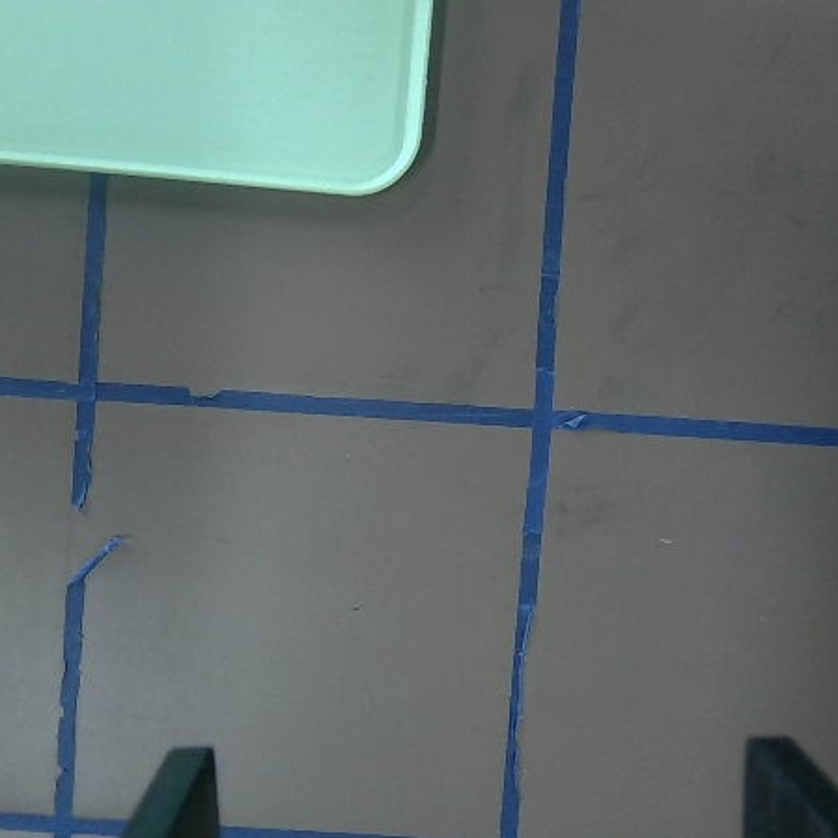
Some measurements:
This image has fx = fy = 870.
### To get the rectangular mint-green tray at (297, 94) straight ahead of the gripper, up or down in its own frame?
up

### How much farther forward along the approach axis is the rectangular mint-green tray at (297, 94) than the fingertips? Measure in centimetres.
31.7 cm

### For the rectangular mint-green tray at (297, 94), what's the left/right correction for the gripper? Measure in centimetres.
7.4 cm left

